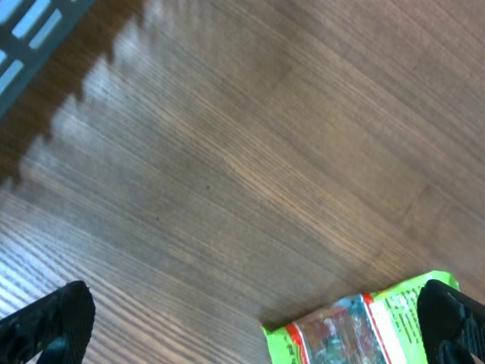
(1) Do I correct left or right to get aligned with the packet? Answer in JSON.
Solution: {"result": "right"}
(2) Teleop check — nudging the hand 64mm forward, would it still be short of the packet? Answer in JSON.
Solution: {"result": true}
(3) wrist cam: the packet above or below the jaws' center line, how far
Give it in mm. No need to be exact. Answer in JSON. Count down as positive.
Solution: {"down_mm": 156}
